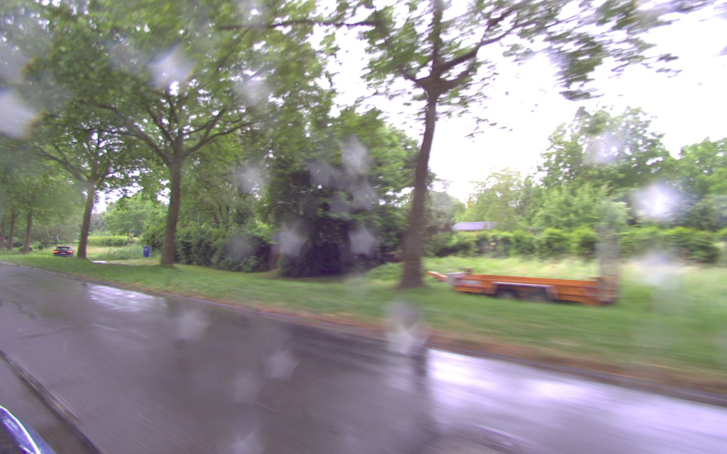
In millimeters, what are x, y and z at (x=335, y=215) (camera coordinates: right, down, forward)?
(-1346, -517, 20050)

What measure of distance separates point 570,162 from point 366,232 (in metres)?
32.6

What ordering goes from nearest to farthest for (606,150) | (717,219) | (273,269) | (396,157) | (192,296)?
(192,296) < (396,157) < (273,269) < (717,219) < (606,150)

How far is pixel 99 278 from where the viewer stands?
49.4 ft

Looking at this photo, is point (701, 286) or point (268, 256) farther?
point (268, 256)

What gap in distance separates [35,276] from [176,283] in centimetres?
1055

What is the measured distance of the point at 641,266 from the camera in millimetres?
15290

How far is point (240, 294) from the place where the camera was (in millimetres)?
9411

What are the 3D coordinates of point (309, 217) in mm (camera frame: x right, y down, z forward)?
(-3290, -578, 25747)

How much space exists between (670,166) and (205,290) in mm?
50675

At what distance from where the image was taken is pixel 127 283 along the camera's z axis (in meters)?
13.1

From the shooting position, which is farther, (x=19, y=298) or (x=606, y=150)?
(x=606, y=150)

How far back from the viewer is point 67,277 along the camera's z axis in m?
17.0

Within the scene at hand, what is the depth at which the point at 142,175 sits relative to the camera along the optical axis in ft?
99.6

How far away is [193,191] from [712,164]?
61169mm

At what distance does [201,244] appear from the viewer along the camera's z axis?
36.9 meters

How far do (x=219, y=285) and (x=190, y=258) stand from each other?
1226 inches

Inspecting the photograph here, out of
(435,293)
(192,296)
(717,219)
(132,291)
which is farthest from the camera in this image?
(717,219)

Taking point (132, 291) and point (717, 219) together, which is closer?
point (132, 291)

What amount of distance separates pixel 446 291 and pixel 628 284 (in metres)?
8.52

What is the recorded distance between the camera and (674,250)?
69.6ft

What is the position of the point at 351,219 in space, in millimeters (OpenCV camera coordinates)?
(-598, -356, 21124)

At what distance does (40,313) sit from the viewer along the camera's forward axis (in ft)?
27.5
